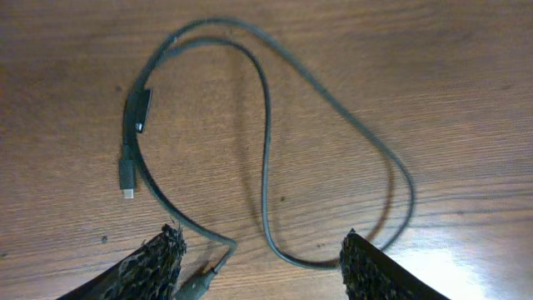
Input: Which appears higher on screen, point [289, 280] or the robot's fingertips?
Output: In the image, the robot's fingertips appear higher than point [289, 280].
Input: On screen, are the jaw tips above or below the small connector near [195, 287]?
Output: In the picture, the jaw tips are above the small connector near [195, 287].
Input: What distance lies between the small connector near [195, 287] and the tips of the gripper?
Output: About 5.6 in straight-line.
